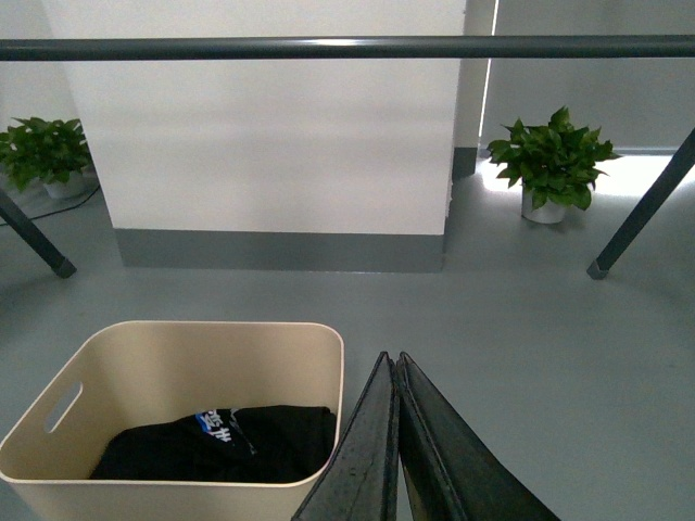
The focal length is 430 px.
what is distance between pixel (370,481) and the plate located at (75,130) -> I can't see the plate here.
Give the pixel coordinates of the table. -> I don't see the table anywhere in the frame.
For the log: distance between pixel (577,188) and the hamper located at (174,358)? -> It's about 123.6 centimeters.
